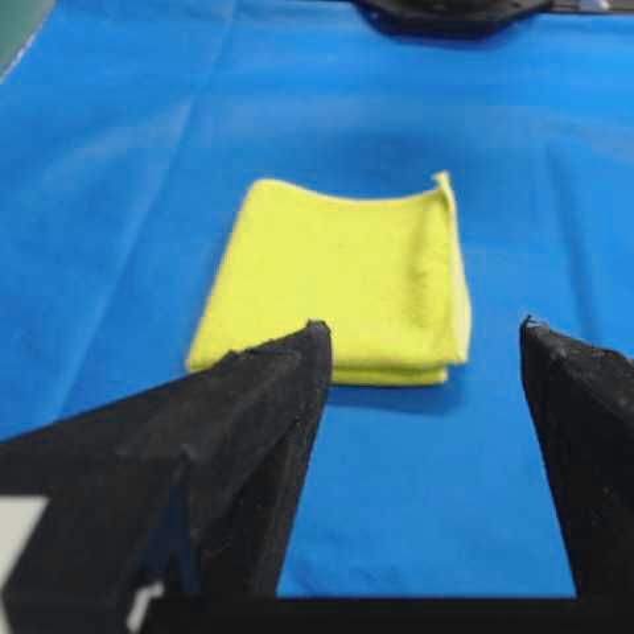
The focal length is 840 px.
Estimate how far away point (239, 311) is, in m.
0.478
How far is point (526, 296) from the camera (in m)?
0.512
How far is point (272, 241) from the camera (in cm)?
51.4
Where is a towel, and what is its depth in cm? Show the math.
Location: (371, 267)
Opposite edges: (215, 279), (464, 279)
Size in the image = 464 - 215 = 249 px
Real size: about 14.6 cm
Distance = focal length * real size / size in the image = 840 * 14.6 / 249 = 49.3 cm
